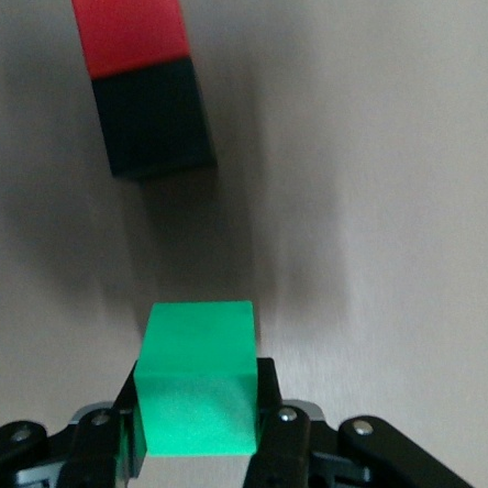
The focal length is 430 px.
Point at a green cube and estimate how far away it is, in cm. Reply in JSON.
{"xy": [199, 392], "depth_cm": 12.4}
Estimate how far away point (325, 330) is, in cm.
17.5
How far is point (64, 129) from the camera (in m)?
0.17
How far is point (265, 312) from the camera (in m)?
0.17
